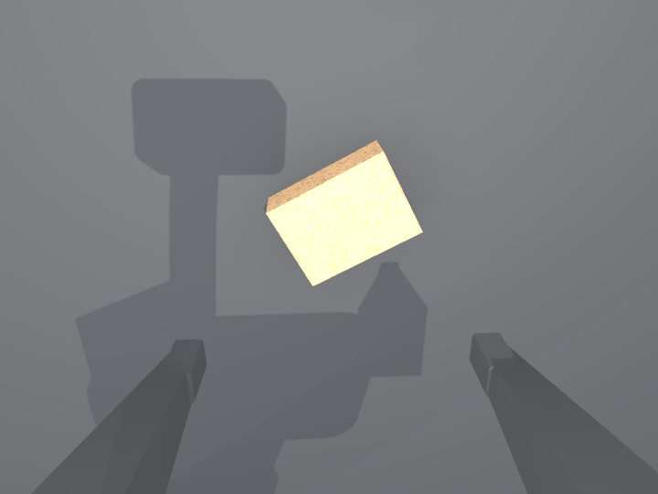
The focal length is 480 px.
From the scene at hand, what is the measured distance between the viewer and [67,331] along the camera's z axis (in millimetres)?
279

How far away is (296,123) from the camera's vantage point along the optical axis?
9.23 inches

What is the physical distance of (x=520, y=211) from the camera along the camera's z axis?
0.263 meters

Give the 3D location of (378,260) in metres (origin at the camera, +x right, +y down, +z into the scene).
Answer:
(0.028, 0.008, 0.271)

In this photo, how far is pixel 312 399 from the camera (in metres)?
0.314

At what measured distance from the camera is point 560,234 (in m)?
0.271

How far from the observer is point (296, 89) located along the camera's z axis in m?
0.227

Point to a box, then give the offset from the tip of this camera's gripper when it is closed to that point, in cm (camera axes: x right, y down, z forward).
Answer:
(343, 214), offset (0.4, -4.7, 8.9)

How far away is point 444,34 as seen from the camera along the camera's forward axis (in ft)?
0.724

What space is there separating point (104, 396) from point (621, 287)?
1.075ft

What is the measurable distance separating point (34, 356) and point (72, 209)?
4.03 inches

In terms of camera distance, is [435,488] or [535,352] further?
[435,488]

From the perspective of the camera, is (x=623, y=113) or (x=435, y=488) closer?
(x=623, y=113)

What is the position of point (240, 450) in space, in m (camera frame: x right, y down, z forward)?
(-0.061, 0.141, 0.330)

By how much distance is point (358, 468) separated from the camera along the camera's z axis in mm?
346

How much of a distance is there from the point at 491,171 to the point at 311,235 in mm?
102

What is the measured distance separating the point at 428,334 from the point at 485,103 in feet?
0.458

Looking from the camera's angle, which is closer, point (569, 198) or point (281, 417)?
point (569, 198)
